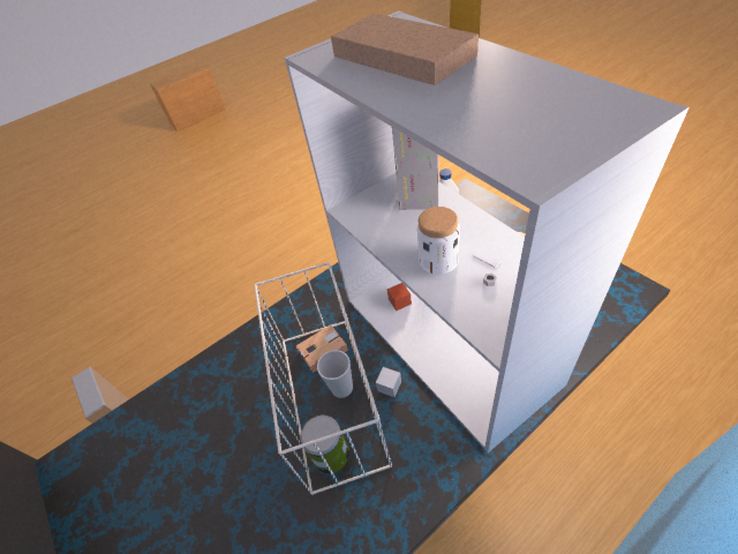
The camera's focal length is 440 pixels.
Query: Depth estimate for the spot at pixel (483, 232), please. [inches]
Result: Roughly 31.5 in from the viewpoint.
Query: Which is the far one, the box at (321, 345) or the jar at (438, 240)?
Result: The box, it's more distant.
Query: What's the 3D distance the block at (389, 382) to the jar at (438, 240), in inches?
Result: Approximately 14.8 in.
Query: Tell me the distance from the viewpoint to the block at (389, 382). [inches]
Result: Its depth is about 36.4 in.
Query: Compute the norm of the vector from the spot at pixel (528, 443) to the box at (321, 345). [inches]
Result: About 36.6 in apart.
